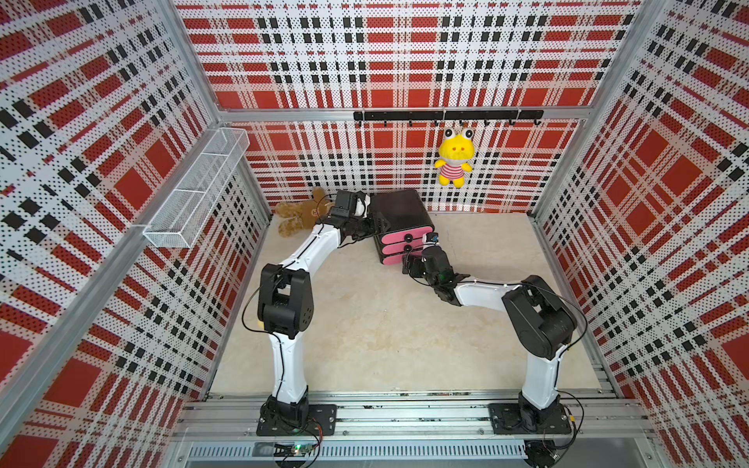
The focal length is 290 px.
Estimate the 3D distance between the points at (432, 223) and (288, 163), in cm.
59.6
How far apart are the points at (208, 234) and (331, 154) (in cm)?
49.4
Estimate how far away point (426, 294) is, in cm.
100.1
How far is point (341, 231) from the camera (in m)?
0.71
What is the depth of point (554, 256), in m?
1.16
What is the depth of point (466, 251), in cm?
110.9
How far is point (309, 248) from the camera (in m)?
0.62
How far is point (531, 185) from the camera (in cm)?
117.6
